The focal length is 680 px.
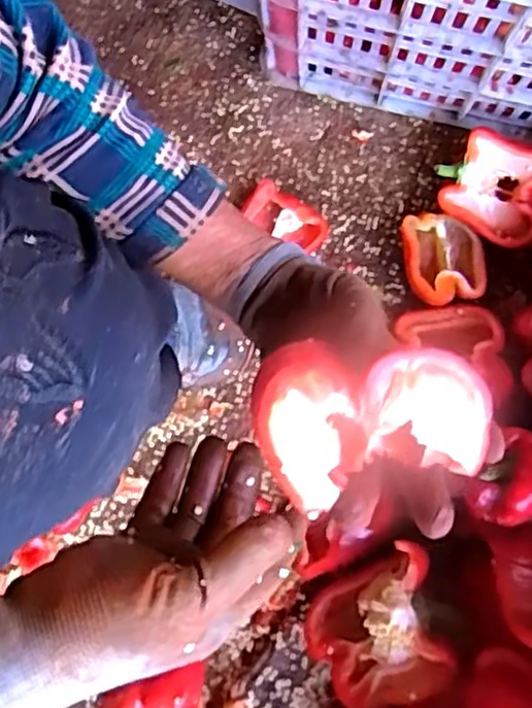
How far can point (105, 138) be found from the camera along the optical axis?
1.242 feet

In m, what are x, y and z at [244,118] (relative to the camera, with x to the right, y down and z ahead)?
(-0.022, -0.244, 0.665)

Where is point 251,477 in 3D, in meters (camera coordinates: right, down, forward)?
(-0.008, 0.063, 0.411)

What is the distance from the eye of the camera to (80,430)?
20.5cm

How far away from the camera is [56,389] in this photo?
0.20m

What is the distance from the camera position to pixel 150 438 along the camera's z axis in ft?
2.18

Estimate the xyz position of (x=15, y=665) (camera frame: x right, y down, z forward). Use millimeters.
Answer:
(-102, 120, 323)

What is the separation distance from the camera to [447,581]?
2.058ft

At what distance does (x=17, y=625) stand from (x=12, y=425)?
174 millimetres

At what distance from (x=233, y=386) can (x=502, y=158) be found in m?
0.33

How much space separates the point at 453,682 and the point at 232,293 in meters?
0.33

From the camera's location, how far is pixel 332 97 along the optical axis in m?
0.65

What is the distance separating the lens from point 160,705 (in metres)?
0.58

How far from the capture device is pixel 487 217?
24.36 inches

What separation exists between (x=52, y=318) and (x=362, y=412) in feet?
0.59

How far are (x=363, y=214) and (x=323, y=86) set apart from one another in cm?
13.7

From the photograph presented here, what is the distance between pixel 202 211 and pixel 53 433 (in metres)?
0.23

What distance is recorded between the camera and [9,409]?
19.0 cm
